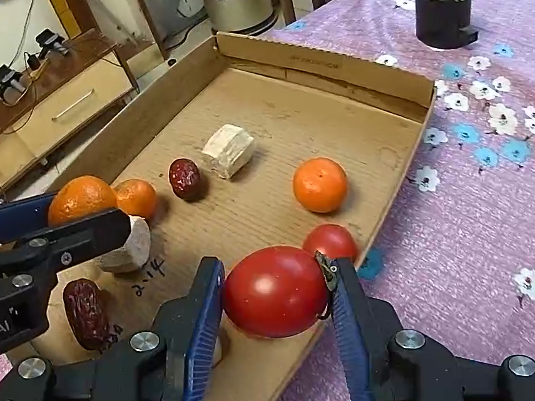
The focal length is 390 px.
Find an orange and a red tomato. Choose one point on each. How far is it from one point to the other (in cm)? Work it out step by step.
Orange: pixel (320, 179), depth ≈ 22.5 cm
Red tomato: pixel (275, 292), depth ≈ 10.5 cm
Offset in the image plane ≈ 3.9 cm
Depth offset = 22.5 − 10.5 = 12.0 cm
Distance = √(offset in the image plane² + depth offset²) = √(3.9² + 12.0²) = 12.6 cm
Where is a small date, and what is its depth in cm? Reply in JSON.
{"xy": [84, 301], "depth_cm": 19.6}
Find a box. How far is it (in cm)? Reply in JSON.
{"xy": [306, 103], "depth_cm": 30.8}
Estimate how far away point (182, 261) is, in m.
0.229
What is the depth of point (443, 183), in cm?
23.8
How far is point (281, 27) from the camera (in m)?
1.990
